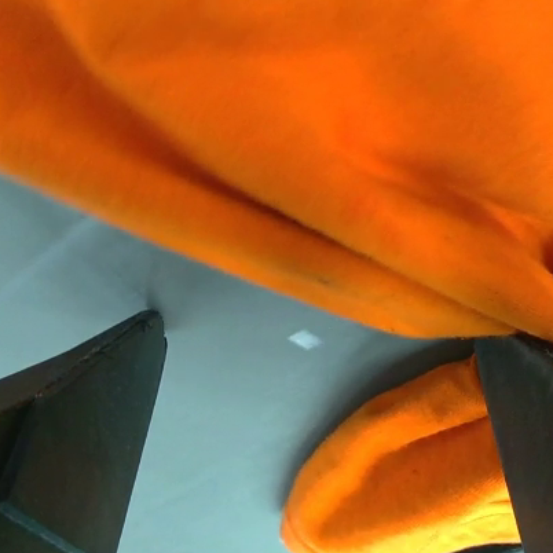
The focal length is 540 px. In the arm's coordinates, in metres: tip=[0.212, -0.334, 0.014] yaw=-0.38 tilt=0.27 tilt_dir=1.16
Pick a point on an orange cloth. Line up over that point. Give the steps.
Orange cloth: pixel (389, 102)
Going straight down, the gripper lands at: (317, 318)
Offset right in the image ≈ 0.015 m
Offset up in the image ≈ 0.066 m
Image right, in the arm's axes = (cos(yaw), sin(yaw)) = (cos(-0.38), sin(-0.38)) = (0.929, -0.371)
Image up, in the arm's axes = (-sin(yaw), cos(yaw)) = (0.371, 0.929)
Move = offset right × image right + offset up × image up = 0.015 × (0.929, -0.371) + 0.066 × (0.371, 0.929) = (0.038, 0.056) m
New position = tip + move = (0.212, -0.334) + (0.038, 0.056) = (0.250, -0.278) m
Distance to move = √(0.038² + 0.056²) = 0.068 m
Already lined up (within 0.02 m)? 0.068 ≥ 0.02, so no
